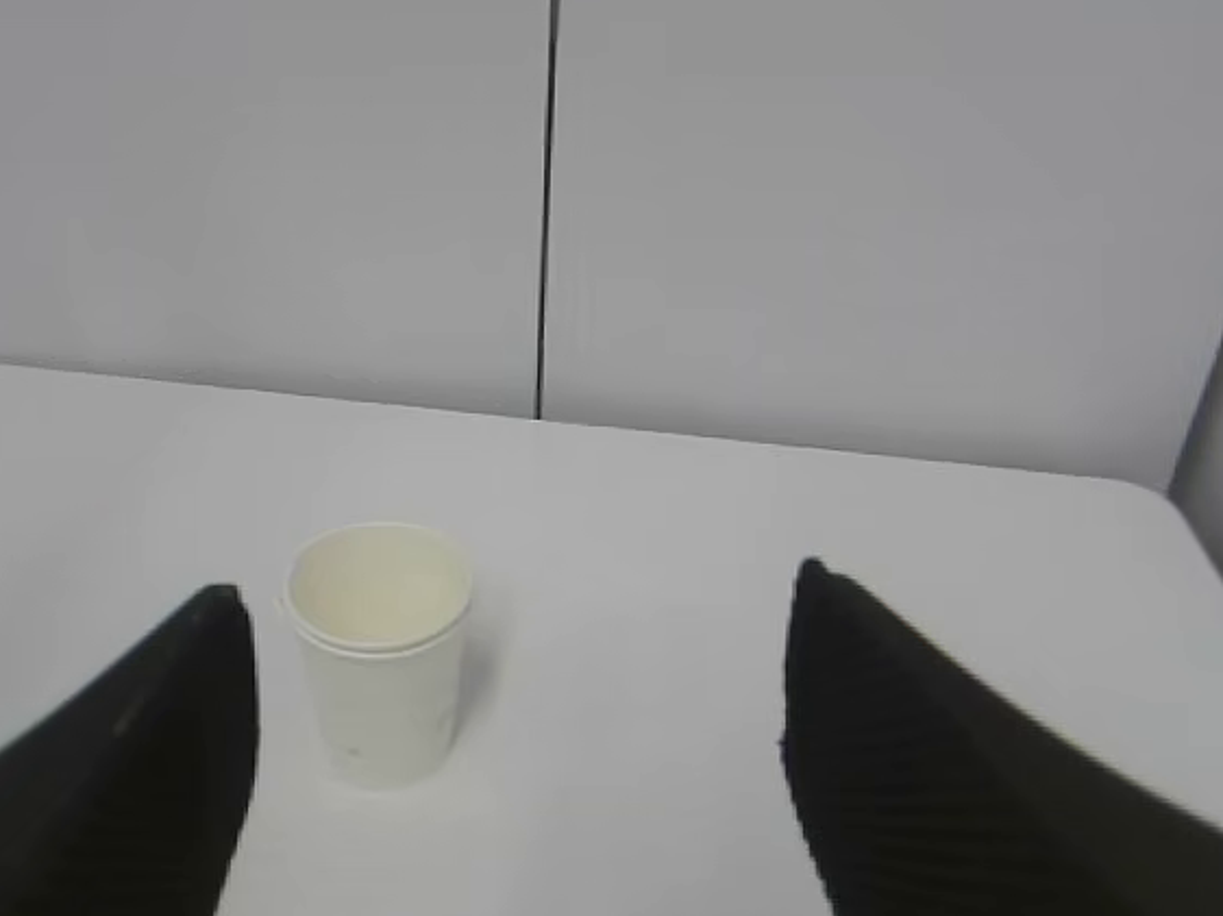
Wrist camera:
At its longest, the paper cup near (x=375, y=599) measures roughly 10.5cm.
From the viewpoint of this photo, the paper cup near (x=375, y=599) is 45.4cm away.
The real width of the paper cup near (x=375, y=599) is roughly 6.1cm.
